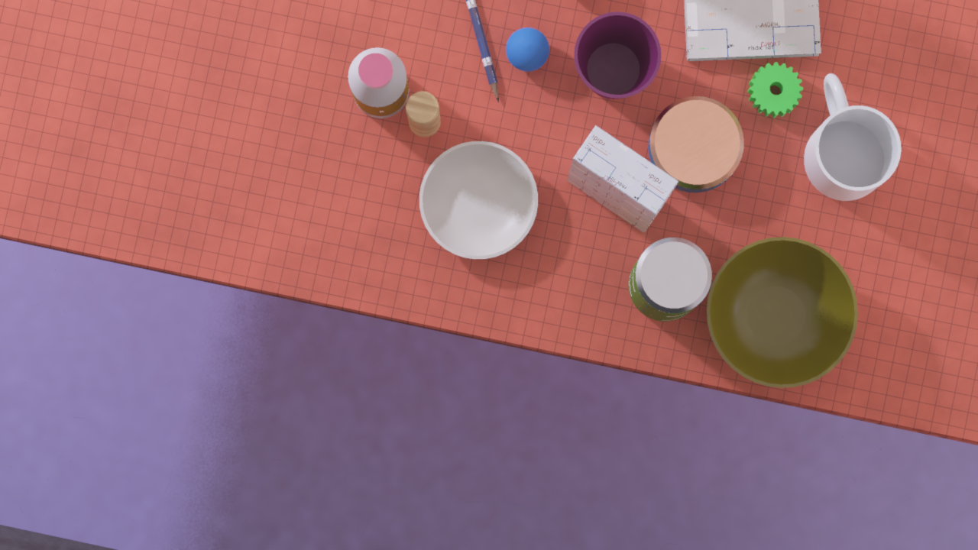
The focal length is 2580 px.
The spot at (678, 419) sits 306 cm from the camera.
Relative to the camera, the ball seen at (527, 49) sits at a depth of 233 cm.
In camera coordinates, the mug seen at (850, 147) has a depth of 236 cm.
